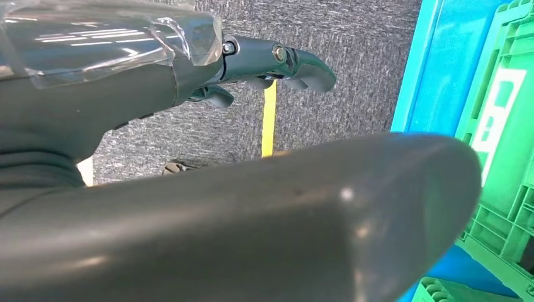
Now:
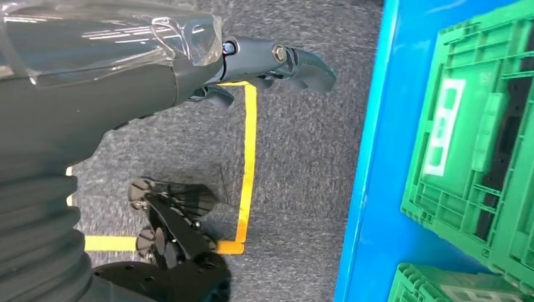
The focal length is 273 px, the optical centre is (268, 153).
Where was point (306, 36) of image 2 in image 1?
[334, 16]
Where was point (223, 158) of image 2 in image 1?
[239, 147]
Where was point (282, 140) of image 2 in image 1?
[302, 131]
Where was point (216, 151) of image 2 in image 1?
[232, 140]
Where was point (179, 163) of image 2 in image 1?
[194, 150]
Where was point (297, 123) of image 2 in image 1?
[320, 113]
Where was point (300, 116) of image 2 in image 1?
[323, 105]
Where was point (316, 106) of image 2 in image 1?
[342, 95]
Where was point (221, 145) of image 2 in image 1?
[238, 134]
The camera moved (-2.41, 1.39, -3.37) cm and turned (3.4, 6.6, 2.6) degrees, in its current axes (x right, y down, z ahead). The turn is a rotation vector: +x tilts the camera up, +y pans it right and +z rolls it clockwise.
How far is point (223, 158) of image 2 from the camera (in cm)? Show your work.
Same point in image 1: (239, 147)
Lens distortion: small
Corrected for the turn = (239, 147) rotated by (-3.4, -6.6, -2.6) degrees = (207, 165)
Parallax in x = 207 − 223 = -16 px
Pixels from centre = 207 − 268 = -61 px
Depth = (focal length × move right − pixels from centre × move ahead) / parallax = (273 × (-2.41) − (-61) × (-3.37)) / (-16) = (-657.93 − 205.57) / (-16) = -863.5 / (-16) = 54.0 cm
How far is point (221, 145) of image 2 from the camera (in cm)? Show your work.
Same point in image 1: (238, 134)
Lens distortion: small
Corrected for the turn = (238, 134) rotated by (-3.4, -6.6, -2.6) degrees = (205, 152)
Parallax in x = 205 − 221 = -16 px
Pixels from centre = 205 − 268 = -63 px
Depth = (focal length × move right − pixels from centre × move ahead) / parallax = (273 × (-2.41) − (-63) × (-3.37)) / (-16) = (-657.93 − 212.31) / (-16) = -870.24 / (-16) = 54.4 cm
